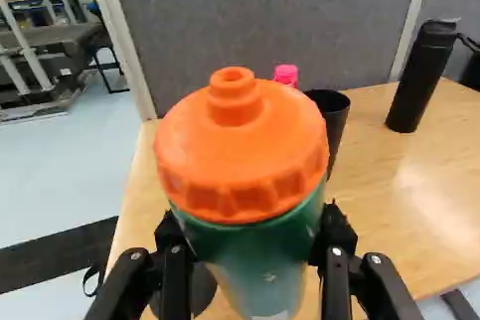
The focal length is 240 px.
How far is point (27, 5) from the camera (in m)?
3.958
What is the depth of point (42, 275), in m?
1.030
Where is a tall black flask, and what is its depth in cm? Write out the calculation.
Position in the image: (430, 51)
Endpoints: (405, 68), (437, 81)
Apparent size = sqrt((437 - 405)^2 + (81 - 68)^2) = 35 px
Real size: about 7.3 cm
Depth = focal length * real size / apparent size = 240 * 7.3 / 35 = 50.1 cm
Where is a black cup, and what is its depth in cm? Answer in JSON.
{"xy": [333, 115], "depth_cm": 36.0}
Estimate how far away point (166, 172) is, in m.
0.079
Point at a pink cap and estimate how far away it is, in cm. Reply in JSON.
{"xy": [287, 73], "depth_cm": 49.9}
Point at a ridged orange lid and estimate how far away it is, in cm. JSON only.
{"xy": [240, 147], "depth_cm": 7.7}
